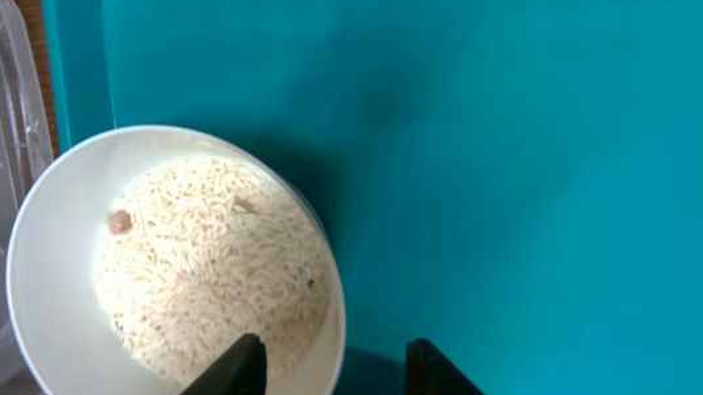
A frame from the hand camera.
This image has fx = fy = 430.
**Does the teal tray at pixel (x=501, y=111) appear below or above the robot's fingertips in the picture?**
above

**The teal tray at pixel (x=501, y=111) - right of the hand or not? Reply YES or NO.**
YES

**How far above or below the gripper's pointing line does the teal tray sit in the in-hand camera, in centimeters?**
3.3 up

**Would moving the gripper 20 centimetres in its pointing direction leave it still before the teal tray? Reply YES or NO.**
NO

